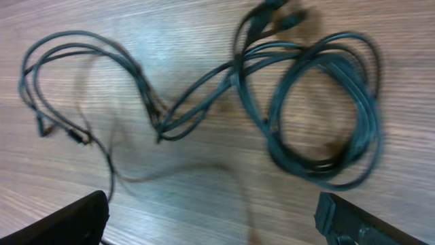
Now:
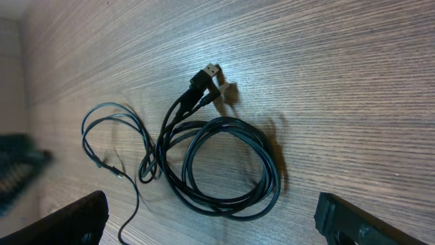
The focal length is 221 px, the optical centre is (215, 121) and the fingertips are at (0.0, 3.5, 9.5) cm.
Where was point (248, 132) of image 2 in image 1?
[350, 69]
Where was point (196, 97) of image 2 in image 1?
[268, 18]
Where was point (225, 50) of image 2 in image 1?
out of view
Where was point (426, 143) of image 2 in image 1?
out of view
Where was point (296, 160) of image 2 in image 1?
[403, 114]
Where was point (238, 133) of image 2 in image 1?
[338, 69]
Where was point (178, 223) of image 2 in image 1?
[184, 209]
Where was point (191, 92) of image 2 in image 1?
[269, 6]
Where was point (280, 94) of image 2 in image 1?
[390, 28]
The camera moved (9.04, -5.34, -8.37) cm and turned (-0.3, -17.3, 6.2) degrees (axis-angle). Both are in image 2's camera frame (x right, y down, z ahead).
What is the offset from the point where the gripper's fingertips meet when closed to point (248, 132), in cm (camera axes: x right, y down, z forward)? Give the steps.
Match in image 1: (350, 69)
Lens distortion: small
Without the rotation = (350, 69) rotated by (0.3, 17.3, -6.2) degrees = (457, 30)
Shift in x = 457 - 248 = 209 px
Pixels from centre = 457 - 215 = 242 px
Depth = (focal length · move right - pixels from centre · move ahead) / shift = (221 · 9.04 - 242 · (-8.37)) / 209 = (1997.84 - (-2025.54)) / 209 = 4023.38 / 209 = 19.3 cm
Right of the camera = (x - centre x) · depth / focal length = (248 - 215) · 19.3 / 221 = 2.9 cm
Down from the camera = (y - centre y) · depth / focal length = (132 - 121) · 19.3 / 221 = 1.0 cm
From the fingertips = (right, down, depth) - fingertips = (2.9, 1.0, 19.3) - (0.0, 3.5, 9.5) = (2.9, -2.5, 9.8) cm
Would the fingertips close on that exact spot? no
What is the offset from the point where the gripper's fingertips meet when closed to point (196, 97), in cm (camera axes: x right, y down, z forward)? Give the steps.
Match in image 1: (268, 18)
Lens distortion: small
Without the rotation = (268, 18) rotated by (0.3, 17.3, -6.2) degrees = (333, -6)
Shift in x = 333 - 196 = 137 px
Pixels from centre = 333 - 215 = 118 px
Depth = (focal length · move right - pixels from centre · move ahead) / shift = (221 · 9.04 - 118 · (-8.37)) / 137 = (1997.84 - (-987.66)) / 137 = 2985.5 / 137 = 21.8 cm
Right of the camera = (x - centre x) · depth / focal length = (196 - 215) · 21.8 / 221 = -1.9 cm
Down from the camera = (y - centre y) · depth / focal length = (97 - 121) · 21.8 / 221 = -2.4 cm
From the fingertips = (right, down, depth) - fingertips = (-1.9, -2.4, 21.8) - (0.0, 3.5, 9.5) = (-1.9, -5.9, 12.3) cm
Would the fingertips close on that exact spot? no
